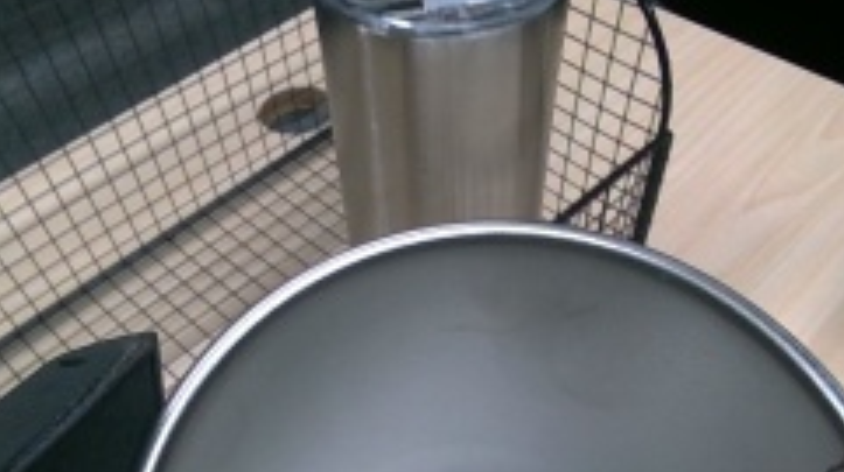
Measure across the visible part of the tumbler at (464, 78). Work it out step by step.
Actual size ~ 7.9 cm
Endpoints: (327, 78), (555, 78)
Size in the image = 555 - 327 = 228 px
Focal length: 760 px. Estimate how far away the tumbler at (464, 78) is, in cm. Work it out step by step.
Distance = focal length * actual size / size in the image = 760 * 7.9 / 228 = 26.3 cm
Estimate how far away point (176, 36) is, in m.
1.620
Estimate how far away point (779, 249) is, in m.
0.410
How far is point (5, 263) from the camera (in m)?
0.418
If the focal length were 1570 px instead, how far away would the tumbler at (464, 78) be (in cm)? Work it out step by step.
Distance = focal length * actual size / size in the image = 1570 * 7.9 / 228 = 54.4 cm
